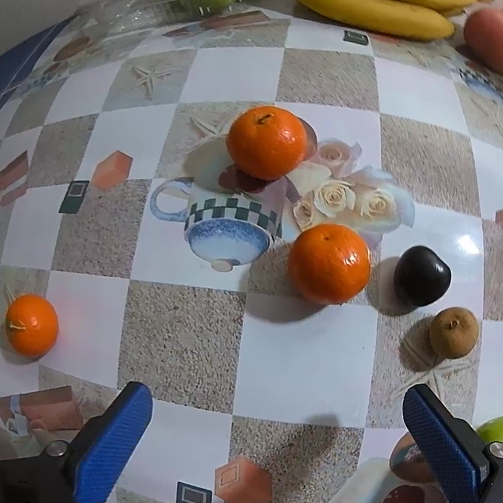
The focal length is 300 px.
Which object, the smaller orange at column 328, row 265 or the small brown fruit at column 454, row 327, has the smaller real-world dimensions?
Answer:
The small brown fruit
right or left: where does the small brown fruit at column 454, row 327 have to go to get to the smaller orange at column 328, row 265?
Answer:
Left
